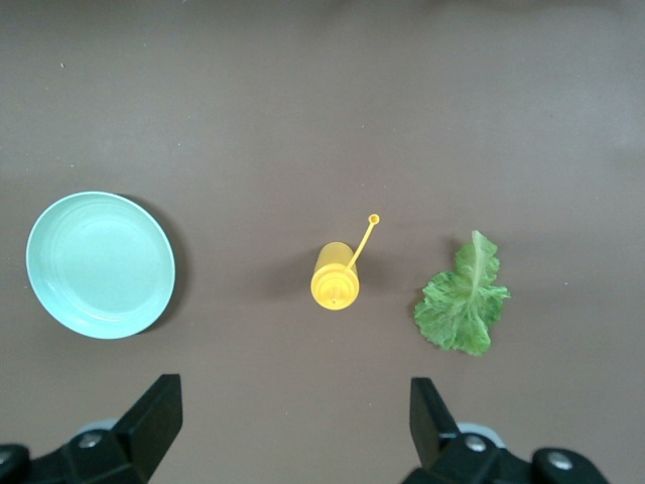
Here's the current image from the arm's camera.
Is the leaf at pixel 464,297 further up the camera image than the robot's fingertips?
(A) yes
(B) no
A
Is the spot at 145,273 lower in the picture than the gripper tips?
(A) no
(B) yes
A
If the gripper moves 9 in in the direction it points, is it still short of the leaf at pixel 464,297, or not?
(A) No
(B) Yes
B
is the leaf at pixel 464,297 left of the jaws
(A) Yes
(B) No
B
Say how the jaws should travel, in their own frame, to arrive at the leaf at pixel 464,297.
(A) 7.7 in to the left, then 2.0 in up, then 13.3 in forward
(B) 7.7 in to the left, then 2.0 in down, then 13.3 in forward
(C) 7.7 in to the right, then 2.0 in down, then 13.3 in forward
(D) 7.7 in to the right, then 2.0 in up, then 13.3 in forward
C
